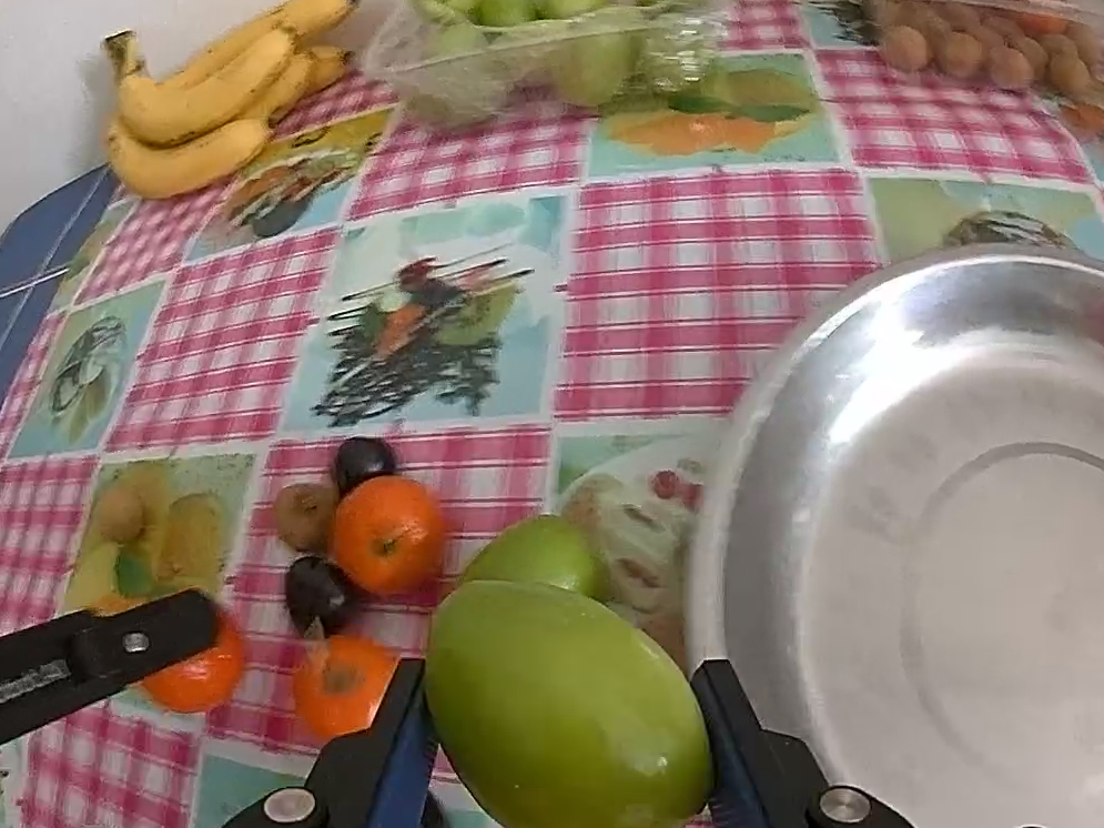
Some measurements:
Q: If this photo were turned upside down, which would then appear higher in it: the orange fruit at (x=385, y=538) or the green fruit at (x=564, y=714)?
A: The green fruit.
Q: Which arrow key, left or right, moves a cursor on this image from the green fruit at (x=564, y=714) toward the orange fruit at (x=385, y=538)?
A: Left.
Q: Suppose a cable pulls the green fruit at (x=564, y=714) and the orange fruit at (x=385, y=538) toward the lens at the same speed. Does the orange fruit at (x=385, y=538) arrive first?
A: No.
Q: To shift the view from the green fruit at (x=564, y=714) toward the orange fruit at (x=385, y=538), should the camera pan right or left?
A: Left.
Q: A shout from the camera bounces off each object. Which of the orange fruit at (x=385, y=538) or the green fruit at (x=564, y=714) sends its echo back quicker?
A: The green fruit.
